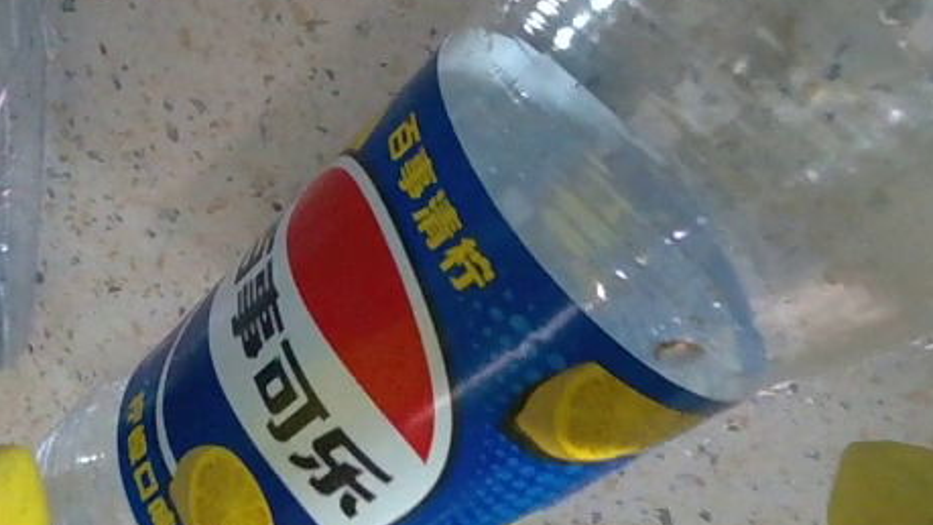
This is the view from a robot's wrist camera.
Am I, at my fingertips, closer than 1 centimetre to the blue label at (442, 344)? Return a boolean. false
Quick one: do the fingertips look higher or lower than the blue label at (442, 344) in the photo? lower
